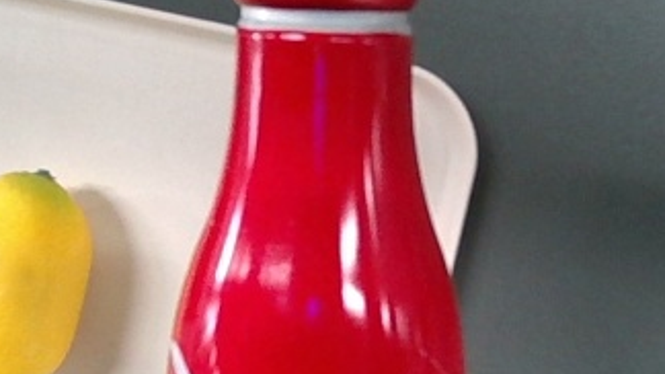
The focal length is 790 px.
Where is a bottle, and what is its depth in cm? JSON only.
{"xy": [317, 360], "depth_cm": 11.4}
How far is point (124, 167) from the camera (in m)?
0.323
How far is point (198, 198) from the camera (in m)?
0.321
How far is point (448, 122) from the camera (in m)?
0.313
